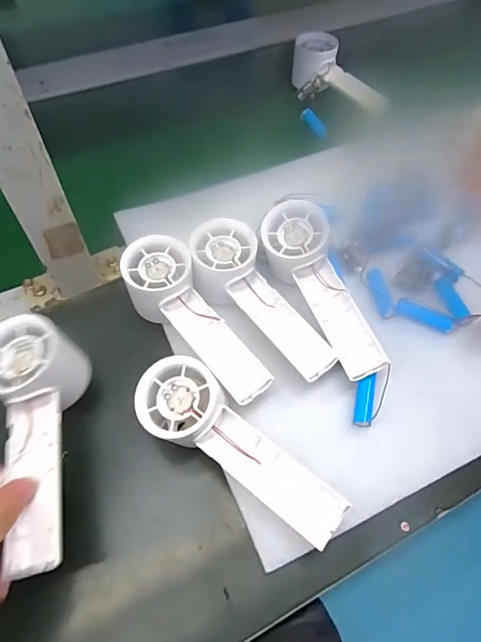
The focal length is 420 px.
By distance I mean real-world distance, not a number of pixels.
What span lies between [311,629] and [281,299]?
35.3 cm

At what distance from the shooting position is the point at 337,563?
0.966 ft

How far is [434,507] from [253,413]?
15.1 cm

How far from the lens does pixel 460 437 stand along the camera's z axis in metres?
0.33

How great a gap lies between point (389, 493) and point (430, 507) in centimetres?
3.4

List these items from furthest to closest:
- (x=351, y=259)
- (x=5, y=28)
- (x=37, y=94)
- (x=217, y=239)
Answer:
(x=5, y=28) > (x=37, y=94) > (x=351, y=259) > (x=217, y=239)

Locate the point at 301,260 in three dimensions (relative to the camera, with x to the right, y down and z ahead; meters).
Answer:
(0.051, -0.051, 0.354)

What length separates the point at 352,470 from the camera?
318mm

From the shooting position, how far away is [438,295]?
38.7cm

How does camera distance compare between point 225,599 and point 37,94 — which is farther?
point 37,94

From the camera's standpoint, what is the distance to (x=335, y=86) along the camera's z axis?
58.0 cm

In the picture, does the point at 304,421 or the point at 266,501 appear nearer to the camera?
the point at 266,501

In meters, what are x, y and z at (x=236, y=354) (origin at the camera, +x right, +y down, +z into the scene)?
(-0.003, 0.027, 0.331)

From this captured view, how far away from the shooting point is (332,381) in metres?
0.35

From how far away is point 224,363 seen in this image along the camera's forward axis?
0.33m

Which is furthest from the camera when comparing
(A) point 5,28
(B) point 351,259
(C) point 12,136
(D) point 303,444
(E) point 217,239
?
(A) point 5,28

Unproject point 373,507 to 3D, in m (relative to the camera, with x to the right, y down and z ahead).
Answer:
(0.096, 0.135, 0.303)

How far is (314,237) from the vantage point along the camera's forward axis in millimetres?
358

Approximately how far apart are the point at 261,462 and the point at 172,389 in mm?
80

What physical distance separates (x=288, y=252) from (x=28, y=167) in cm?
20.5

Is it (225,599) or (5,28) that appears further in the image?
(5,28)

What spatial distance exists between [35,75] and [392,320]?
0.61 m

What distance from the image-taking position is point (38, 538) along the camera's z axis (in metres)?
0.25
